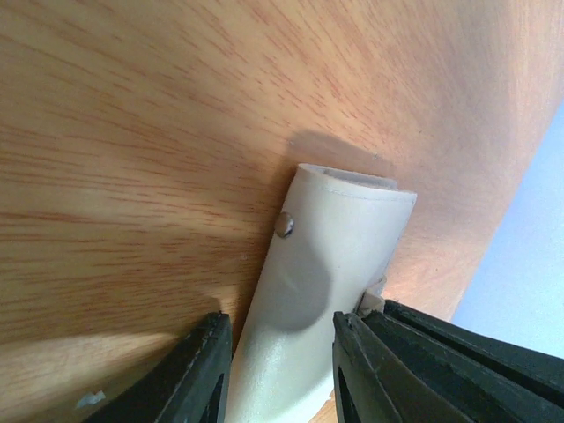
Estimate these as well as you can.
Find the distance between the spot at (366,22) and the spot at (144,120). (Unit: centimetres) Format: JSON
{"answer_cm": 6.9}
What depth would a depth sensor at the camera report for the spot at (495,101) in centimetres? Format: JSON
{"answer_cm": 24.2}
How far from the camera would you say the spot at (366,22) is in centimetres? Format: JSON
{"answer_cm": 9.4}
Guess how far the spot at (144,120) is from the lens. (Unit: centimetres) Format: JSON
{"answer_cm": 5.8}
If you measured straight from the spot at (495,101) to the spot at (144,366) with a ruler, what would you get in centimetres? Format: JSON
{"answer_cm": 27.0}
camera to the spot at (486,243) distance pls
(Unit: centimetres) Format: JSON
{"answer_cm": 60.3}
